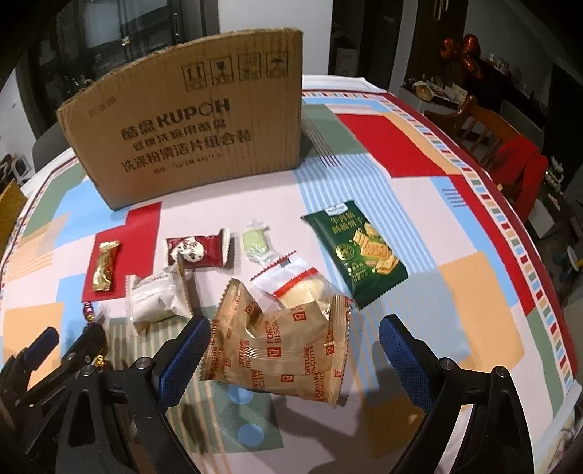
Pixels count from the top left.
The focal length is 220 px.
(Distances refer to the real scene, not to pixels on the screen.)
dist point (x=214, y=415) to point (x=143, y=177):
0.220 m.
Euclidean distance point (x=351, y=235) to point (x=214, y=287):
0.113 m.
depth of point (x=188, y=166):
0.192 m.
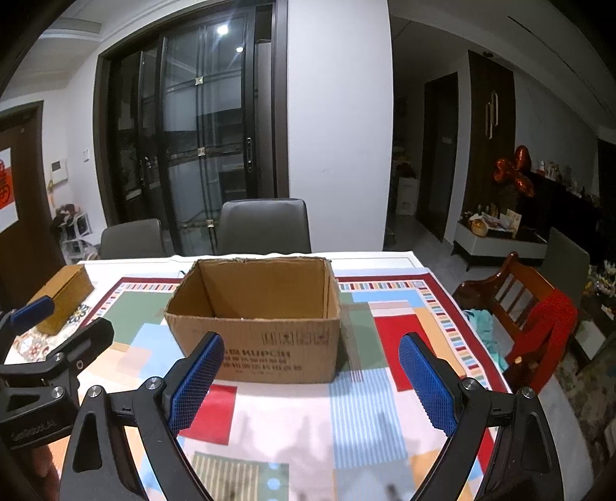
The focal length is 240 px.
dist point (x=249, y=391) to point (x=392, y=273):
0.481 m.
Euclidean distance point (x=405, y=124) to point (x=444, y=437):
3.912 m.
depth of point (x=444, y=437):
0.235 m.
